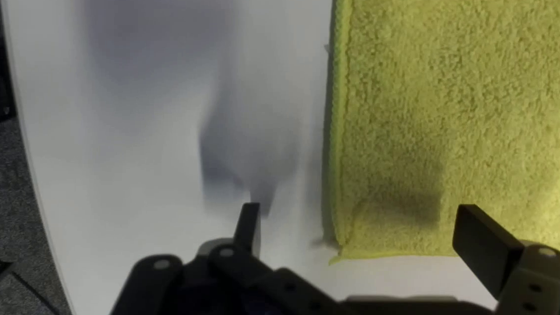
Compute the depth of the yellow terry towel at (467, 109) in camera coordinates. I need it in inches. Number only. 5.9
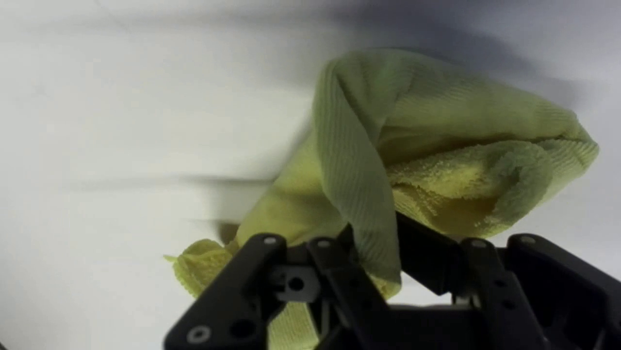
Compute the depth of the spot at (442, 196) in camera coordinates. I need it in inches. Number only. 6.8
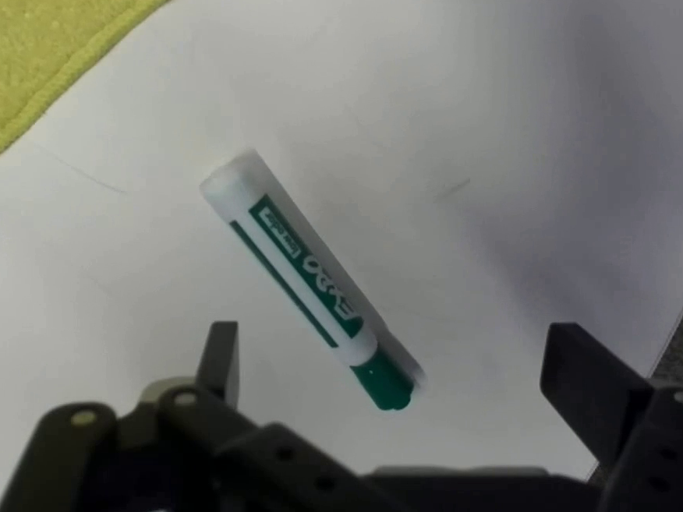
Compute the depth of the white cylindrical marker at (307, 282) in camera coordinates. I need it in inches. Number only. 8.3
